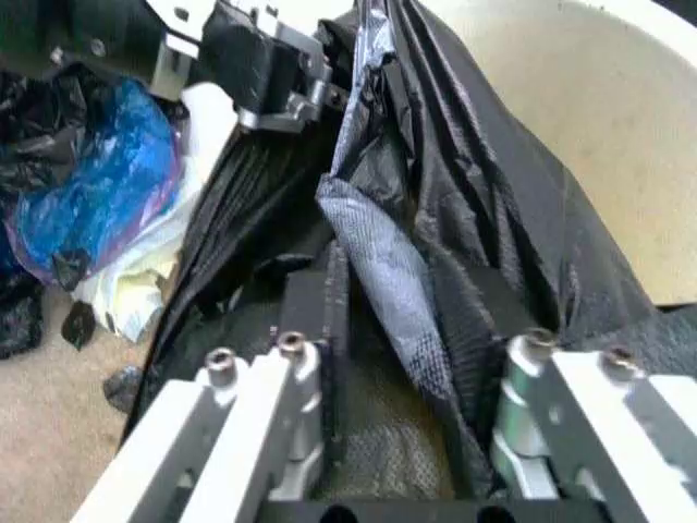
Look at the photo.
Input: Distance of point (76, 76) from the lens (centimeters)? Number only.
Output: 54.8
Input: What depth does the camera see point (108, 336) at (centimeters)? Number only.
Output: 62.9
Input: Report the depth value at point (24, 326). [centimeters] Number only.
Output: 57.7
